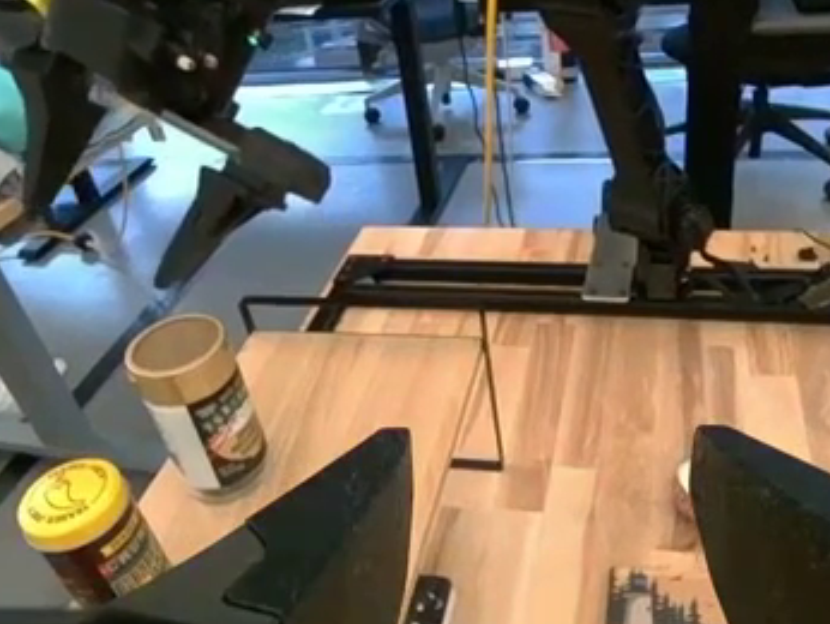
Suppose a fan blew on the yellow-lidded jar @ (77, 517) from the side that faces away from the centre of the picture. Which way would it get pushed, left or right? right
Cutting away the image from the bottom up, is the yellow-lidded jar @ (77, 517) gone before the tiny brownish jar @ (183, 368)? yes
